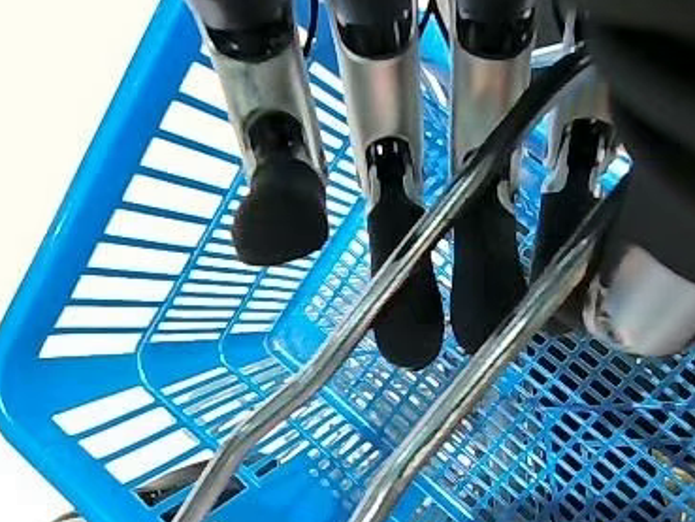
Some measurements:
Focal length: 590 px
Operator: Tell me the distance from the viewpoint to the spot at [345, 245]. (Unit: cm) Format: JSON
Robot: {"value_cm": 43.8}
Operator: Say the depth of the spot at [503, 215]. (Unit: cm) Format: JSON
Robot: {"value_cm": 12.7}
Operator: How much farther away does the spot at [247, 475] sit than the spot at [255, 415] (cm)? Format: JSON
Robot: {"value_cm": 18.3}
Operator: From this vantage point, how far off is the spot at [300, 326] (cm)? Format: JSON
Robot: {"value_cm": 45.1}
